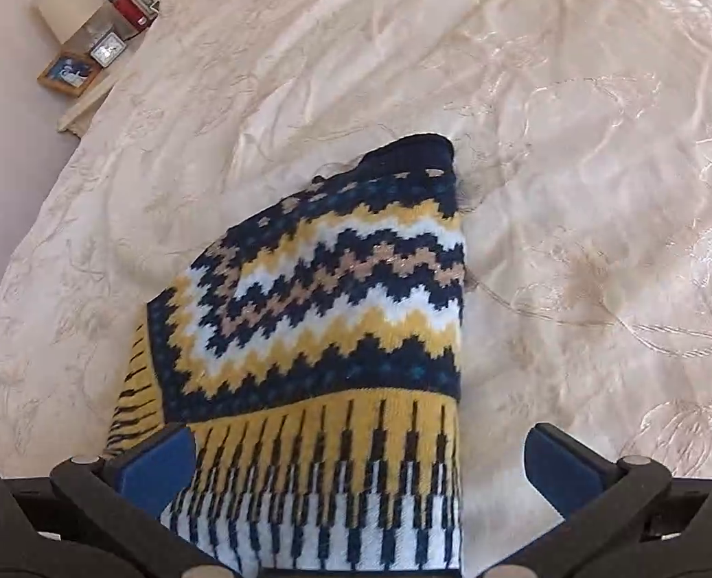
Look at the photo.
I need the actual distance from the spot at (596, 380) to the spot at (422, 214), not the on-screen one.
That's roughly 11.4 centimetres.

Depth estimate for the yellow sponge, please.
The camera can't see the yellow sponge from here.

